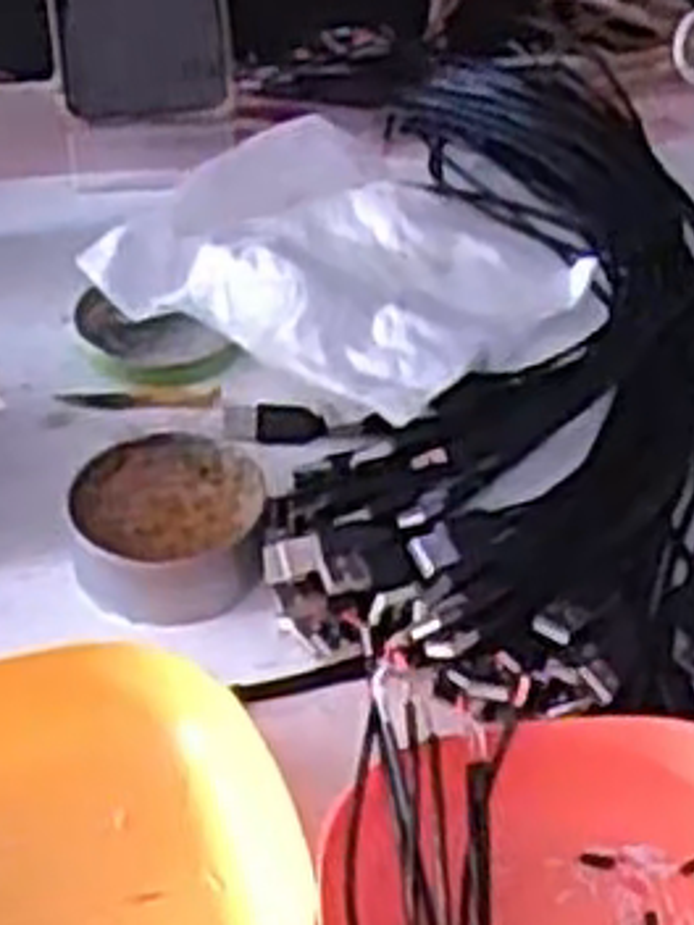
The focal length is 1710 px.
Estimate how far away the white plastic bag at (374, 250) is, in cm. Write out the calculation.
Edge pixels: (80, 257), (602, 320)
Physical size ≈ 20.4 cm
Size in pixels = √((602 - 80)² + (320 - 257)²) = 526 px
Depth = focal length × physical size / size in pixels = 1710 × 20.4 / 526 = 66.3 cm
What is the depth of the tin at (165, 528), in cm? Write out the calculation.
Edge pixels: (66, 511), (264, 511)
Physical size ≈ 6.5 cm
Size in pixels = 264 - 66 = 198 px
Depth = focal length × physical size / size in pixels = 1710 × 6.5 / 198 = 56.1 cm
